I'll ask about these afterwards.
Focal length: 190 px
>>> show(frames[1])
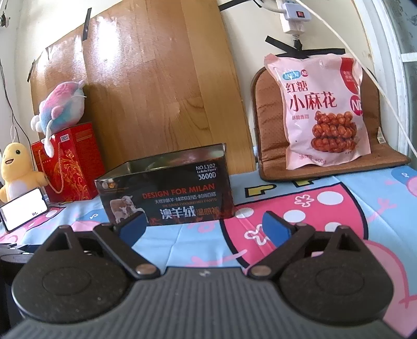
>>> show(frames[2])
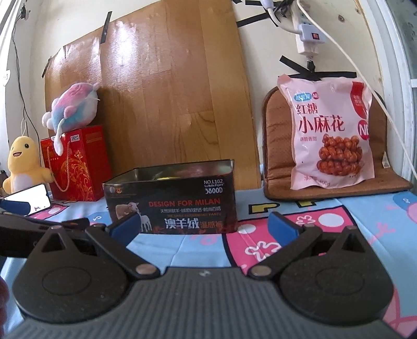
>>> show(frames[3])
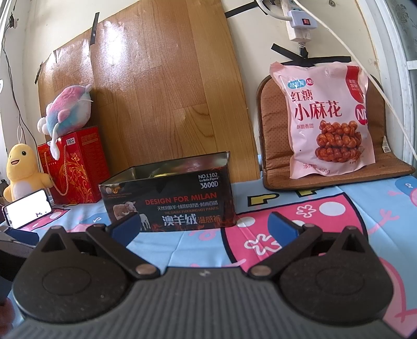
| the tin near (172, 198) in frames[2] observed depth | 25.2 cm |
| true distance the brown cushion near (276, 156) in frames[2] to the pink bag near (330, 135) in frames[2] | 14.7 cm |
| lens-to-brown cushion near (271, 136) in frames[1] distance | 41.9 cm |
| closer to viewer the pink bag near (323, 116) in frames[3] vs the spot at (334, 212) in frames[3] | The spot at (334, 212) in frames[3] |
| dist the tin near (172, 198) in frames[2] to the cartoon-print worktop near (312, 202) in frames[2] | 22.9 cm |
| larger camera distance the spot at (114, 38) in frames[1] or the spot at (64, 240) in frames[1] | The spot at (114, 38) in frames[1] |
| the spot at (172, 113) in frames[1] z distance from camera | 44.3 cm |
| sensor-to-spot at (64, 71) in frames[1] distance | 44.6 cm |
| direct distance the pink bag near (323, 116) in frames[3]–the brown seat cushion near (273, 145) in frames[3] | 14.5 cm |
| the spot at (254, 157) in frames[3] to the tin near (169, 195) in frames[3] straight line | 26.6 cm |
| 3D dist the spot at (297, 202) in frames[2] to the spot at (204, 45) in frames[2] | 38.9 cm |
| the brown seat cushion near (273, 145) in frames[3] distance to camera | 42.0 cm |
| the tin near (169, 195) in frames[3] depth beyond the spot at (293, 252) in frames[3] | 18.4 cm |
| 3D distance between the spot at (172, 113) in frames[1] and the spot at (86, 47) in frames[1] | 35.7 cm |
